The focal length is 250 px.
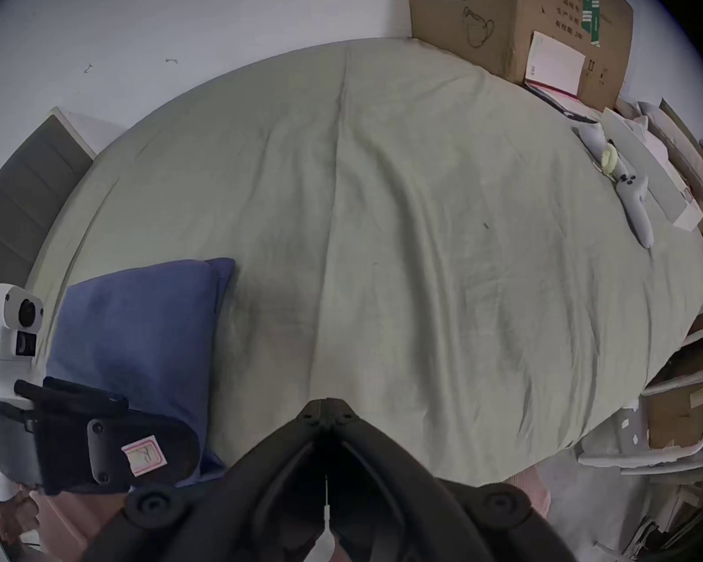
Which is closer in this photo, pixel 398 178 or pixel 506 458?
pixel 506 458

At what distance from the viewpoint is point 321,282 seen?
17.6cm

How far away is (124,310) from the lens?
0.442 feet

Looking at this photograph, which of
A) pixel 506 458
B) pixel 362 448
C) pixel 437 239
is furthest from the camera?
pixel 437 239

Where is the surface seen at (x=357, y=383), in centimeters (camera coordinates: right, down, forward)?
(0.4, 6.1, 14.2)

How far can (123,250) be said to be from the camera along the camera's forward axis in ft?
0.760

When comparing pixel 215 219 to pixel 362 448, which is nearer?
pixel 362 448

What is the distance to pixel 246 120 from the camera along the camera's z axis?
0.336 meters

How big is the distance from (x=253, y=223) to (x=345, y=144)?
0.138 meters

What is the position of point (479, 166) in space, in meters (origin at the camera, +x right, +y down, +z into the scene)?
(0.136, -0.122, 0.228)

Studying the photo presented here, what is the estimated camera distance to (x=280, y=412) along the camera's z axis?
0.136 meters

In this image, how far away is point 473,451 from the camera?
118 mm

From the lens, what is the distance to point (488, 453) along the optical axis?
0.115m

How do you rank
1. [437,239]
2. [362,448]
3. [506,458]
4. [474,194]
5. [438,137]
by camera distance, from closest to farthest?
[362,448] < [506,458] < [437,239] < [474,194] < [438,137]

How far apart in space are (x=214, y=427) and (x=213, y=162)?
1.040 feet

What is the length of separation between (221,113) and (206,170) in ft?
0.757

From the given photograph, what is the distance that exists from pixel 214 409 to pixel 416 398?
0.133m

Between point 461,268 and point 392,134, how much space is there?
0.608 ft

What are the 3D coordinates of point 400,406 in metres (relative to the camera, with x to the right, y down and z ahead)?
(0.030, 0.072, 0.133)

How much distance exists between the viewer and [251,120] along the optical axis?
0.333 m

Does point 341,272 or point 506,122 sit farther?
point 506,122

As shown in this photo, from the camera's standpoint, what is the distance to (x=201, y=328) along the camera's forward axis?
15.0 cm

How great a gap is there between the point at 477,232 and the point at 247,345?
7.74 inches
